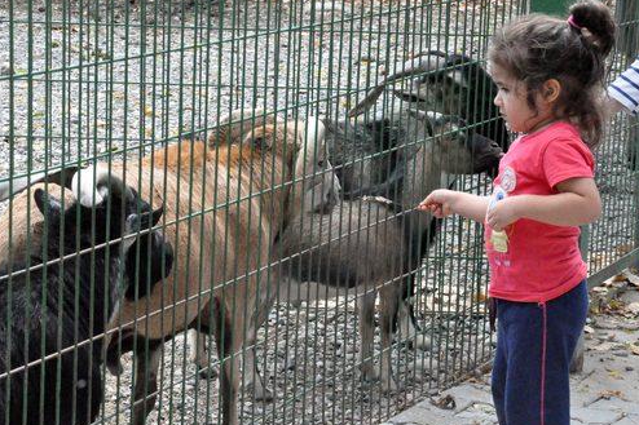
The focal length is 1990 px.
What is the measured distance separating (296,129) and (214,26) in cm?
60

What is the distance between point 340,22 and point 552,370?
1.57 metres

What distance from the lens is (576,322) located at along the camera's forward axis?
6.81 metres

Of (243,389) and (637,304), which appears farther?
(637,304)

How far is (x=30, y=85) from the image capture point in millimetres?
5095

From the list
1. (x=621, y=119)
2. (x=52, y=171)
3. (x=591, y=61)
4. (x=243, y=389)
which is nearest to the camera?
(x=52, y=171)

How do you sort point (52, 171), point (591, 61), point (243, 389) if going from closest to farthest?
point (52, 171) → point (591, 61) → point (243, 389)

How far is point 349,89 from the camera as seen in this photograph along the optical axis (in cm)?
770

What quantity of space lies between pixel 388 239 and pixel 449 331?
1.28 metres

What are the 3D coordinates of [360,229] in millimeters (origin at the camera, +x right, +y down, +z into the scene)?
(170, 70, 8300)

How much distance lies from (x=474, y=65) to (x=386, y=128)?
2.35ft

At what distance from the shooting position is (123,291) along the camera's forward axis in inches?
246

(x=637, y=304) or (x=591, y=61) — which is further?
(x=637, y=304)

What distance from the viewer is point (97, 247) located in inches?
229

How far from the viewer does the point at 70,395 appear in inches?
235

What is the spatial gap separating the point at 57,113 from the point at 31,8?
11.2 meters

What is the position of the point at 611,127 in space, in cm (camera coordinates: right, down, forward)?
(162, -47, 1109)

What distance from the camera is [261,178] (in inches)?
289

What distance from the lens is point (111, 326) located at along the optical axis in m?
6.43

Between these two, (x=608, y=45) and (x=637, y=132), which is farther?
(x=637, y=132)

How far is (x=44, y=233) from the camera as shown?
5579mm

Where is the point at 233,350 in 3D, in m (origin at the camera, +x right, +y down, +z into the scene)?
(-0.35, 0.57, 8.13)

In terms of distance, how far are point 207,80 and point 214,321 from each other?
1373 mm
